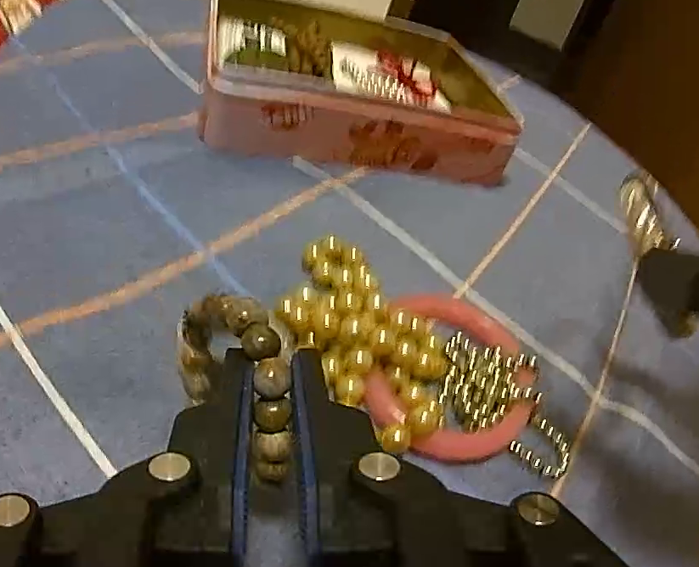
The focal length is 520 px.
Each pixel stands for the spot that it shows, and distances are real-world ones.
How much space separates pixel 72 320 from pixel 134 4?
0.305 meters

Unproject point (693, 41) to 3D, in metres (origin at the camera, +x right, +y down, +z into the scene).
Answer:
(1.032, -0.645, 1.152)

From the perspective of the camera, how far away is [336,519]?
0.075 metres

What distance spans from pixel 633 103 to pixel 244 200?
5.369 ft

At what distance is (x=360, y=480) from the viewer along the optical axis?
0.262 feet

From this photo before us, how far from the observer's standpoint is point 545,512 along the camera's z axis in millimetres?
74

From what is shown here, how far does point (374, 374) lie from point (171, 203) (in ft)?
0.393

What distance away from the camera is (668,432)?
22.7 centimetres

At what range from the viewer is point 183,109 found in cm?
28.3

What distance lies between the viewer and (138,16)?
33.6cm

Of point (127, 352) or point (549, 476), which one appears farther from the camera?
point (549, 476)

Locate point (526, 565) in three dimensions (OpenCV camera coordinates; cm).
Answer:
(2.7, 4.1, 6.5)

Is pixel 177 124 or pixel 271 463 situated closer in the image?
pixel 271 463

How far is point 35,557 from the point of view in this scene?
5.9cm

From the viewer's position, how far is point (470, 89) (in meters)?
0.373

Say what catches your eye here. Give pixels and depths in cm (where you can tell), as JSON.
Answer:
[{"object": "silver ball chain", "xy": [495, 384]}, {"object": "brown stone-bead bracelet", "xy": [267, 392]}, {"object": "gold bead strand", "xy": [351, 316]}, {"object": "pink bangle", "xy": [465, 447]}, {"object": "blue checked cloth", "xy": [58, 256], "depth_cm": 17.9}]

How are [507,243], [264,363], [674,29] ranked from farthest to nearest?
[674,29], [507,243], [264,363]

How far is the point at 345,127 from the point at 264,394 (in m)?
0.199
